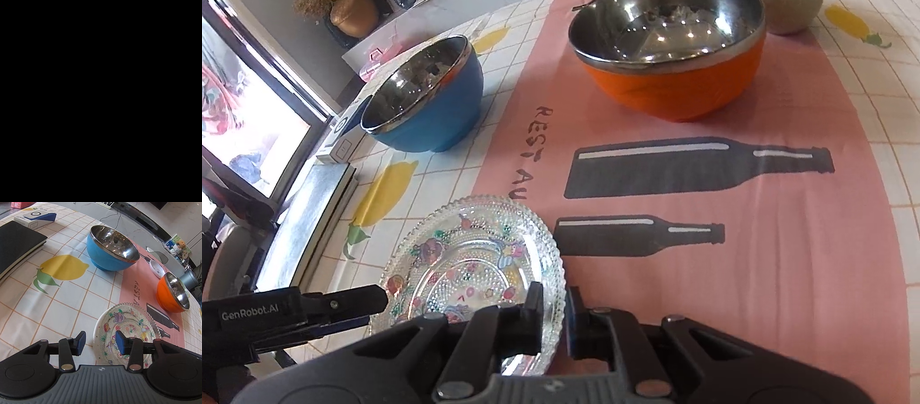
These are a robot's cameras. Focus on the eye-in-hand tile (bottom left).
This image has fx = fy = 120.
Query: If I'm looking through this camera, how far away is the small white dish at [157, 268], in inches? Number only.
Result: 17.3
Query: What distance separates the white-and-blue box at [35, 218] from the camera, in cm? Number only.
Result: 20.9
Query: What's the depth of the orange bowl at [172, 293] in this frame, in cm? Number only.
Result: 24.9
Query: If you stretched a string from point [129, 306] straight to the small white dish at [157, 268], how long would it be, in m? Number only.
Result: 0.326
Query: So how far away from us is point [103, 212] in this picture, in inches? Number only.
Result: 42.4
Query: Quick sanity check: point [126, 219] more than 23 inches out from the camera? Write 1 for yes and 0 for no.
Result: 1
